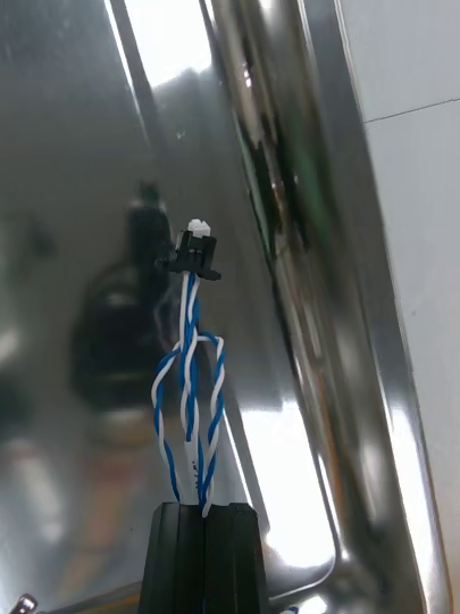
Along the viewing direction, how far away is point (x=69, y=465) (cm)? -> Its depth is about 16.0 cm.
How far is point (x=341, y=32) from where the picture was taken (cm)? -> It's roughly 11.8 cm from the lens.
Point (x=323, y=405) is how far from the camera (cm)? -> Maybe 16.7 cm.
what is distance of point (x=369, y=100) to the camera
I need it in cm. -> Point (x=369, y=100) sits about 15.3 cm away.
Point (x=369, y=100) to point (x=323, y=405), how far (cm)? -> About 10.8 cm apart.
